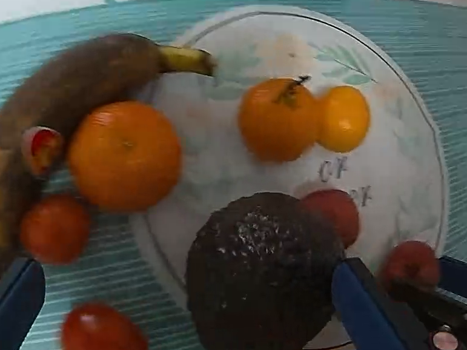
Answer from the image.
**To pick up the large stickered orange at (123,152), how wide is it across? Answer in a sentence.**
In reality, the large stickered orange at (123,152) is 4.5 centimeters wide.

**distance from the large stickered orange at (123,152) to the tomato at (106,349)? Answer in a sentence.**
In the real scene, the large stickered orange at (123,152) and the tomato at (106,349) are separated by 7.5 centimeters, point to point.

**Ranking the large stickered orange at (123,152) and the avocado by distance from the camera, which comes out farther? Answer in a sentence.**
Of the large stickered orange at (123,152) and the avocado, the one with the larger depth is the large stickered orange.

